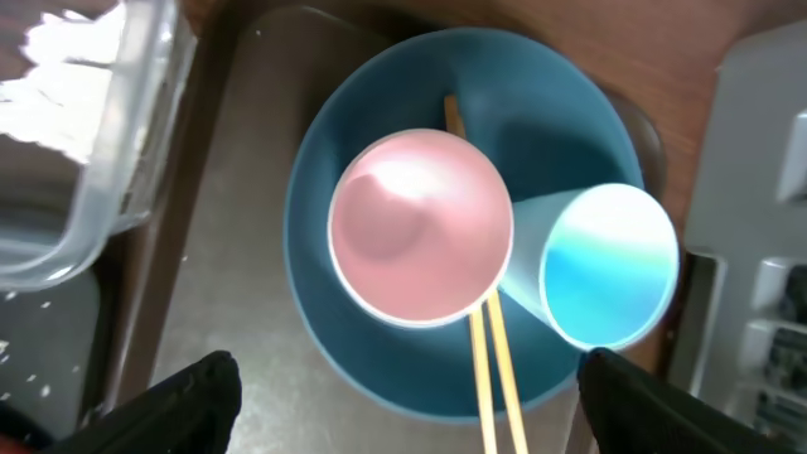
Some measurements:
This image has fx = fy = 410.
Relative to the gripper, how far over to the left or right is the light blue cup at x=605, y=266? In inches, please.
Answer:
right: 4.3 inches
how far forward must the claw go to be level with the blue dish at x=380, y=341
In inches, please.
Answer:
approximately 4.3 inches
How far should the hand move laterally to line up with the blue dish at x=380, y=341? In inches, please.
Answer:
left: 0.6 inches
Is the light blue cup at x=605, y=266 beyond where the jaws end up after a 8 inches advance along their pointing direction? Answer yes or no.
Answer:
no
